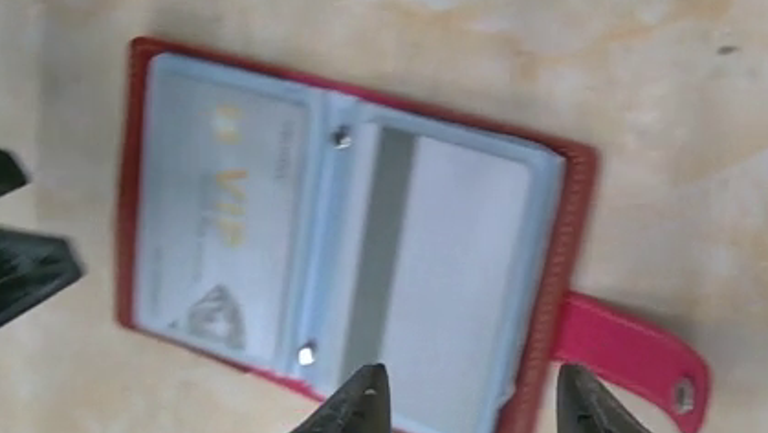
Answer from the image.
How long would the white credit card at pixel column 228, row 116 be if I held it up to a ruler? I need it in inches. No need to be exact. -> 4
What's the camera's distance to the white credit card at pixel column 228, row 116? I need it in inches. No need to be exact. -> 10
